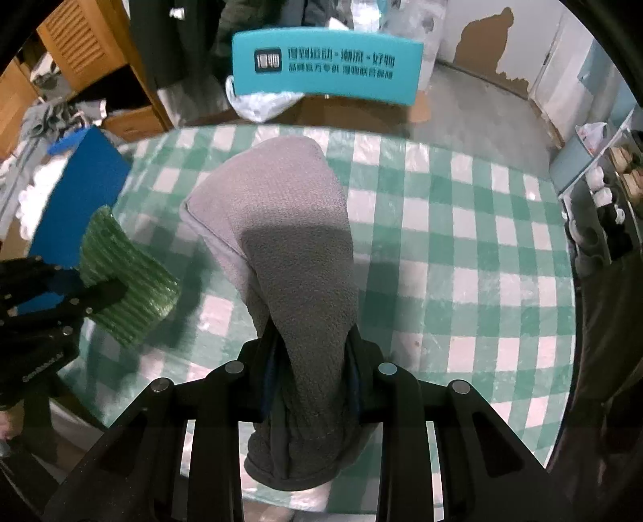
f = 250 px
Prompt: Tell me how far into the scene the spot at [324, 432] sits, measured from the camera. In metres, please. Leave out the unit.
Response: 0.086

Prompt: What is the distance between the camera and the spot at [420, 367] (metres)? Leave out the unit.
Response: 0.196

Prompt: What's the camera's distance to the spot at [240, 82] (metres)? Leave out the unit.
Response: 0.374

